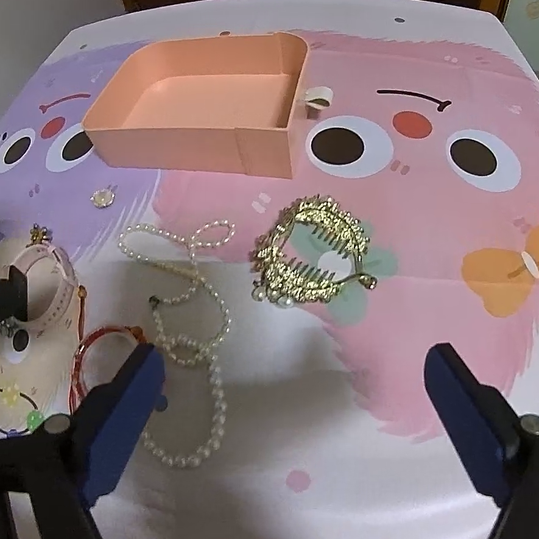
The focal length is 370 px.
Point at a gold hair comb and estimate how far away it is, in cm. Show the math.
Position in the image: (287, 282)
Endpoints: (252, 261), (369, 240)
Size in pixels = √((369 − 252)² + (261 − 240)²) = 119 px
Physical size ≈ 7.6 cm
Distance from the camera = focal length × physical size / size in pixels = 370 × 7.6 / 119 = 23.6 cm
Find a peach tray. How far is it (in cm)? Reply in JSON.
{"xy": [209, 104], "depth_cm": 31.6}
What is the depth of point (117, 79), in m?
0.289
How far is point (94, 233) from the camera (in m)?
0.257
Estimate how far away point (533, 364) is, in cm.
18.8
